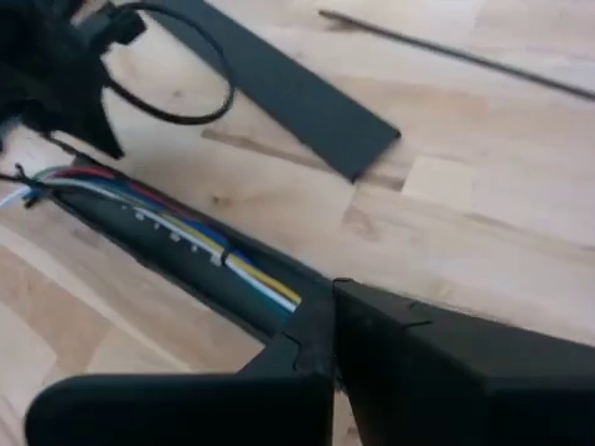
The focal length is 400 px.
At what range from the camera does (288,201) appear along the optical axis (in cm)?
31.0

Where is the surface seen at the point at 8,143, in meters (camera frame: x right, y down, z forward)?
(-0.357, -0.099, 0.490)

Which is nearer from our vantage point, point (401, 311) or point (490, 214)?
point (401, 311)

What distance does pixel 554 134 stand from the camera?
256 mm

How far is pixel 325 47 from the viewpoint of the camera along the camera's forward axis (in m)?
0.356

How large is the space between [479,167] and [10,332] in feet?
1.390

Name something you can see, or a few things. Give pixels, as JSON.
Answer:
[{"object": "cables", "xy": [150, 212]}]

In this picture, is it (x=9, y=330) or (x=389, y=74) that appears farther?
(x=9, y=330)

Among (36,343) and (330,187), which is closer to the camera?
(330,187)

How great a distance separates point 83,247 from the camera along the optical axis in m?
0.375

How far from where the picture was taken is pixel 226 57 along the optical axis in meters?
0.395

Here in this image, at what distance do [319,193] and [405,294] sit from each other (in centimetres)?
9.8

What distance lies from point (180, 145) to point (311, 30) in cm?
16.2

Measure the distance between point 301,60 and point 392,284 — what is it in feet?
0.720

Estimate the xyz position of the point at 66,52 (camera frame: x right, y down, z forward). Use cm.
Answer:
(-15.6, -11.5, 26.9)

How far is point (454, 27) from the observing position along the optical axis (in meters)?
0.314

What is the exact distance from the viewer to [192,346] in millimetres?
294

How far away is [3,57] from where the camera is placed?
265 millimetres
